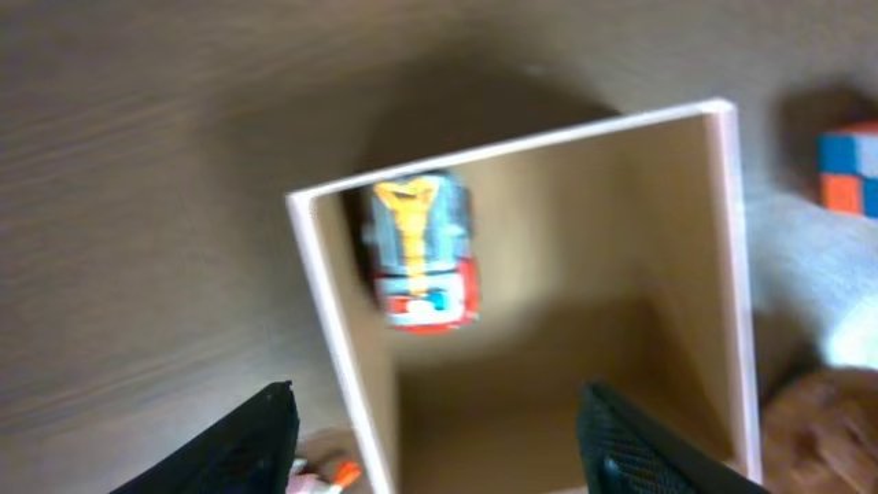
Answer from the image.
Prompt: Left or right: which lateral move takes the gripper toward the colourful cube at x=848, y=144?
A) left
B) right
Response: B) right

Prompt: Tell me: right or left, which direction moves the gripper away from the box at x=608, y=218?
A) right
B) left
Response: B) left

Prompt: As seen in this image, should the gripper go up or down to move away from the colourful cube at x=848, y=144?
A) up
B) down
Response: B) down

